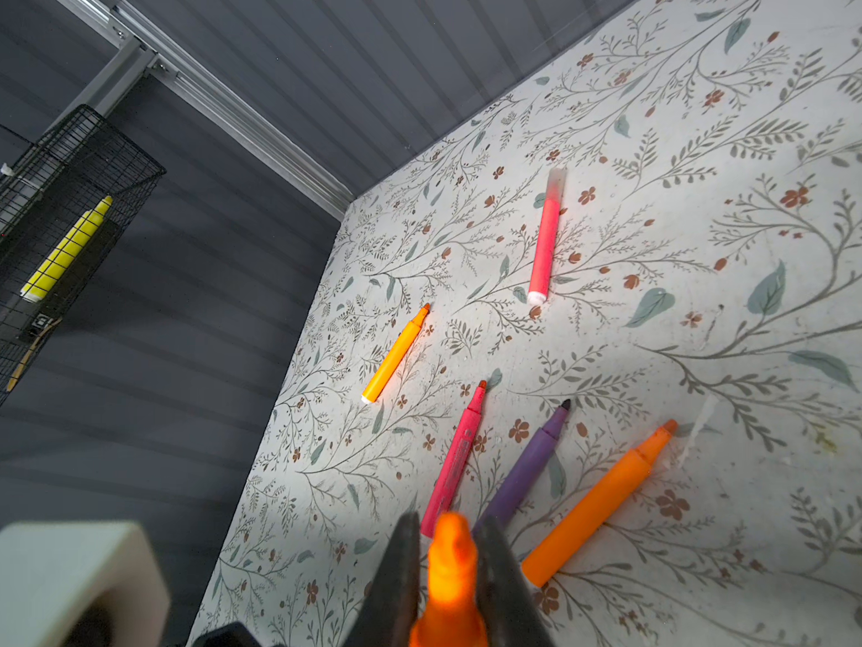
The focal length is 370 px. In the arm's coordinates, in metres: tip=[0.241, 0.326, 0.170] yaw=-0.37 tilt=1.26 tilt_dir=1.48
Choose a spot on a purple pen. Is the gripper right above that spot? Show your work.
Purple pen: at (530, 464)
Spot straight below the gripper: (446, 536)
Gap right in the picture ~ -0.052 m (as if seen from straight overhead; perspective puts the point's pixel right of the landing spot)
Gap up in the picture ~ 0.068 m
Picture right, in the arm's axes = (cos(yaw), sin(yaw)) = (cos(-0.37), sin(-0.37)) = (0.932, -0.362)
Picture up, in the arm's axes = (-sin(yaw), cos(yaw)) = (0.362, 0.932)
Move = gap right * picture right + gap up * picture up = -0.052 * (0.932, -0.362) + 0.068 * (0.362, 0.932) = (-0.024, 0.082) m
Target = tip + move = (0.241, 0.326) + (-0.024, 0.082) = (0.217, 0.408) m
Length of the move = sqrt((-0.024)**2 + 0.082**2) = 0.085 m
Lined up (within 0.02 m)? 0.085 >= 0.02, so no
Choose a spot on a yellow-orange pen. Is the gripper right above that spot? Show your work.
Yellow-orange pen: at (409, 335)
Spot straight below the gripper: (446, 536)
Gap right in the picture ~ -0.173 m
Gap up in the picture ~ 0.228 m
Picture right, in the arm's axes = (cos(yaw), sin(yaw)) = (cos(-0.37), sin(-0.37)) = (0.932, -0.362)
Picture up, in the arm's axes = (-sin(yaw), cos(yaw)) = (0.362, 0.932)
Move = gap right * picture right + gap up * picture up = -0.173 * (0.932, -0.362) + 0.228 * (0.362, 0.932) = (-0.079, 0.275) m
Target = tip + move = (0.241, 0.326) + (-0.079, 0.275) = (0.162, 0.601) m
Length of the move = sqrt((-0.079)**2 + 0.275**2) = 0.286 m
Lined up (within 0.02 m)? 0.286 >= 0.02, so no
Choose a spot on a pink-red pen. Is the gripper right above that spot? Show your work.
Pink-red pen: at (453, 468)
Spot straight below the gripper: (446, 536)
Gap right in the picture ~ -0.118 m
Gap up in the picture ~ 0.081 m
Picture right, in the arm's axes = (cos(yaw), sin(yaw)) = (cos(-0.37), sin(-0.37)) = (0.932, -0.362)
Picture up, in the arm's axes = (-sin(yaw), cos(yaw)) = (0.362, 0.932)
Move = gap right * picture right + gap up * picture up = -0.118 * (0.932, -0.362) + 0.081 * (0.362, 0.932) = (-0.081, 0.118) m
Target = tip + move = (0.241, 0.326) + (-0.081, 0.118) = (0.160, 0.444) m
Length of the move = sqrt((-0.081)**2 + 0.118**2) = 0.143 m
Lined up (within 0.02 m)? 0.143 >= 0.02, so no
